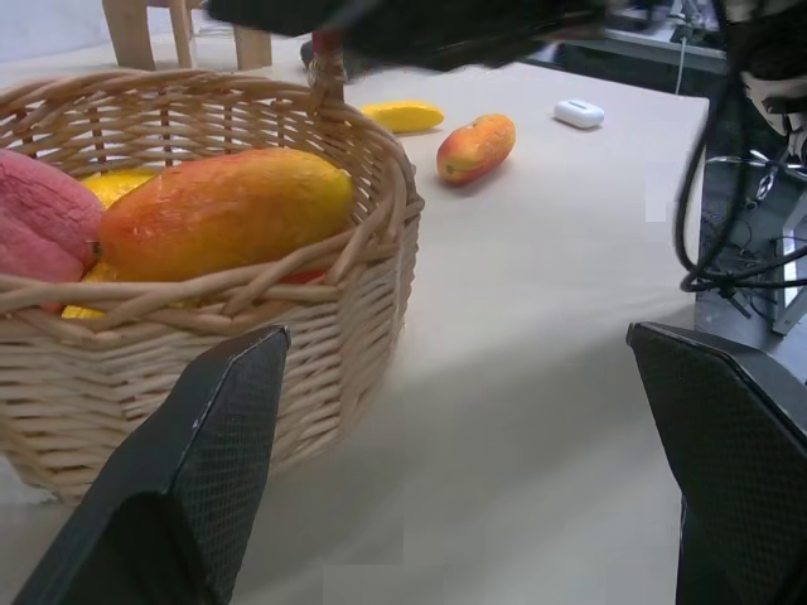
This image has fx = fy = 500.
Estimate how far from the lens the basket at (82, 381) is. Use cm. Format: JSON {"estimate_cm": 13.6}
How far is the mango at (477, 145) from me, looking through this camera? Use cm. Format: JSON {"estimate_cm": 41.0}
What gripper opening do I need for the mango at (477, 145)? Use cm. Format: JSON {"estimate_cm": 4.3}
